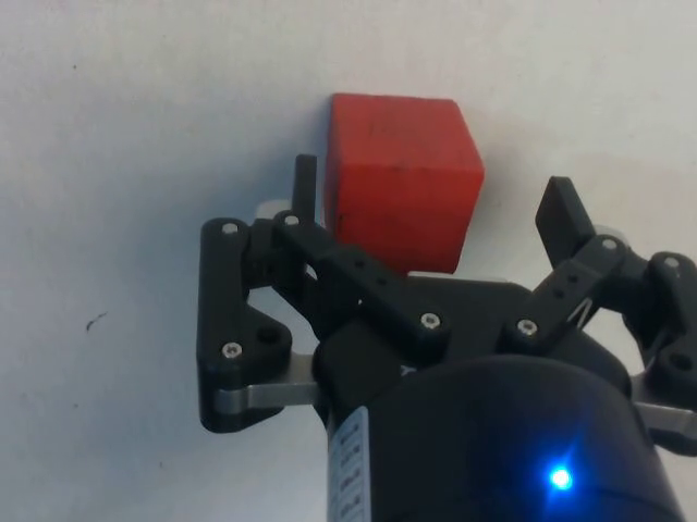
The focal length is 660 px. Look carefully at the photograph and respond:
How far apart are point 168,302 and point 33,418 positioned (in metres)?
0.119

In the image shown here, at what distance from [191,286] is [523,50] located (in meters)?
0.177

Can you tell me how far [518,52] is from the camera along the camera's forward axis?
0.813ft

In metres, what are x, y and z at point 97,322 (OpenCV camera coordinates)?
(-0.122, 0.024, 0.321)

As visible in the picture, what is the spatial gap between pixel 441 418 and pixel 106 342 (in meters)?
0.258

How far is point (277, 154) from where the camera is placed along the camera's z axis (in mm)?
267

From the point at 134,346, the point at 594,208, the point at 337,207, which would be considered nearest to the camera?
the point at 337,207

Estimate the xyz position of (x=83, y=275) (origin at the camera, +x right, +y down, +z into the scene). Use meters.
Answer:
(-0.121, 0.001, 0.301)

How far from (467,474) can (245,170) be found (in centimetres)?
19.3

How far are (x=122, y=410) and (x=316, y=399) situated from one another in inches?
10.08

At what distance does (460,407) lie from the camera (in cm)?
11.3

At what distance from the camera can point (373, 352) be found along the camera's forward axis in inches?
5.53

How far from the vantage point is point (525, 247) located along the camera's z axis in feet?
1.027

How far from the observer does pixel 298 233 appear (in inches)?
6.94

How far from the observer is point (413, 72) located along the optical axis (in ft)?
0.817

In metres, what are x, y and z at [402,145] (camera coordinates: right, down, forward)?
(0.018, -0.044, 0.227)

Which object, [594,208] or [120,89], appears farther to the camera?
[594,208]

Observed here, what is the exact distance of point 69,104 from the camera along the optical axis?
0.807 feet

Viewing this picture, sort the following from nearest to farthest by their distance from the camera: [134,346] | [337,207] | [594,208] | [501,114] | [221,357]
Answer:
[221,357], [337,207], [501,114], [594,208], [134,346]

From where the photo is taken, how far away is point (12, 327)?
31.9 centimetres

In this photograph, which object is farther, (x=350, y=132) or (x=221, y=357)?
(x=350, y=132)
